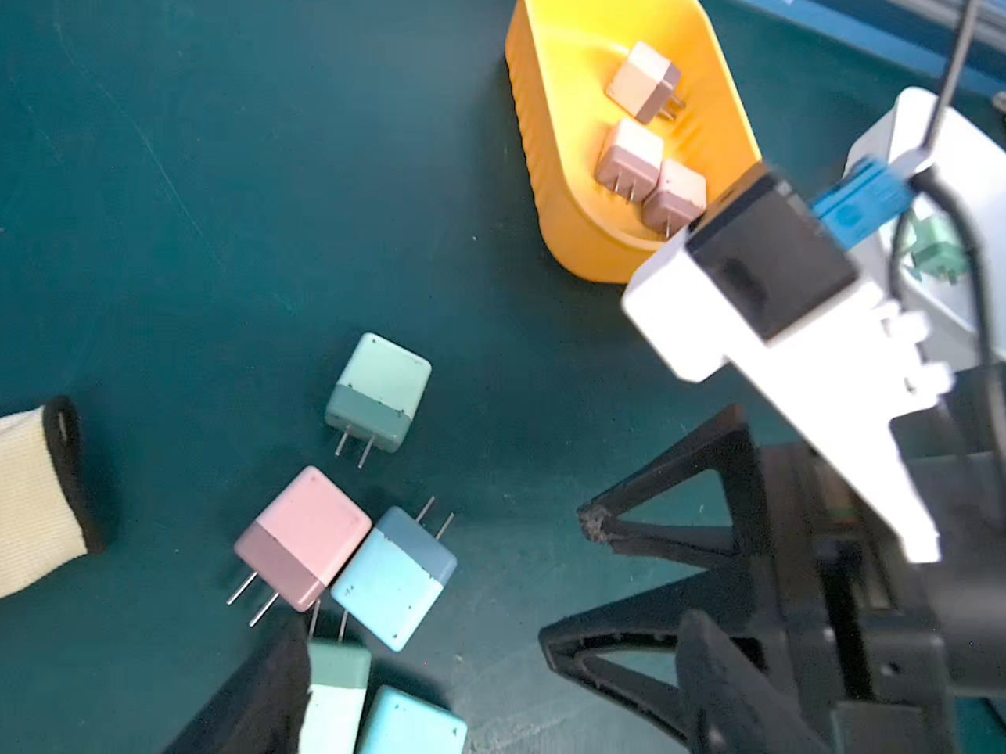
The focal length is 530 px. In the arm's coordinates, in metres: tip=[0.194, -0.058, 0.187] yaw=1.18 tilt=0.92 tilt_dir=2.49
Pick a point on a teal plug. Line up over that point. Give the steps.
Teal plug: pixel (380, 387)
Going straight down, the gripper lands at: (383, 578)
Gap right in the picture ≈ -0.008 m
Gap up in the picture ≈ 0.080 m
Picture right, in the arm's axes = (cos(yaw), sin(yaw)) = (cos(1.18), sin(1.18)) = (0.381, 0.925)
Picture up, in the arm's axes = (-sin(yaw), cos(yaw)) = (-0.925, 0.381)
Move = gap right × picture right + gap up × picture up = -0.008 × (0.381, 0.925) + 0.080 × (-0.925, 0.381) = (-0.077, 0.023) m
New position = tip + move = (0.194, -0.058) + (-0.077, 0.023) = (0.117, -0.035) m
Distance to move = √((-0.077)² + 0.023²) = 0.080 m
Lined up before moving (within 0.02 m)? 0.080 ≥ 0.02, so no
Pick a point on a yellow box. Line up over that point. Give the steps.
Yellow box: pixel (599, 2)
Going straight down, the gripper lands at: (383, 578)
Gap right in the picture ≈ 0.140 m
Gap up in the picture ≈ 0.388 m
Picture right, in the arm's axes = (cos(yaw), sin(yaw)) = (cos(1.18), sin(1.18)) = (0.381, 0.925)
Picture up, in the arm's axes = (-sin(yaw), cos(yaw)) = (-0.925, 0.381)
Move = gap right × picture right + gap up × picture up = 0.140 × (0.381, 0.925) + 0.388 × (-0.925, 0.381) = (-0.306, 0.277) m
New position = tip + move = (0.194, -0.058) + (-0.306, 0.277) = (-0.112, 0.219) m
Distance to move = √((-0.306)² + 0.277²) = 0.413 m
Lined up before moving (within 0.02 m)? 0.413 ≥ 0.02, so no
